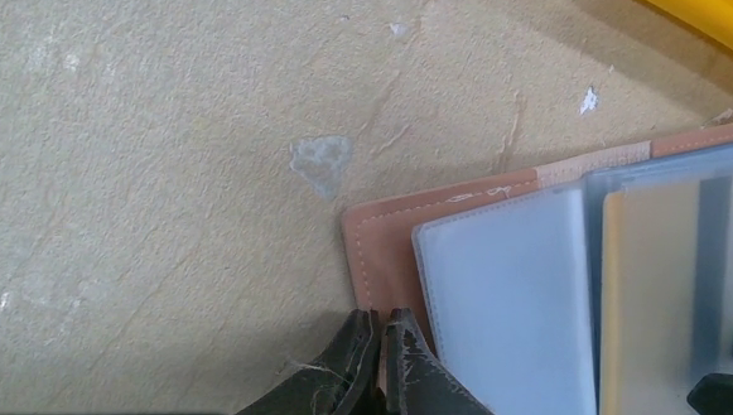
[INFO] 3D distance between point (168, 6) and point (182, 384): 9.7 cm
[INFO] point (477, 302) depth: 15.9 cm
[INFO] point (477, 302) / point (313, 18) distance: 9.2 cm
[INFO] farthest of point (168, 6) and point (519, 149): point (519, 149)
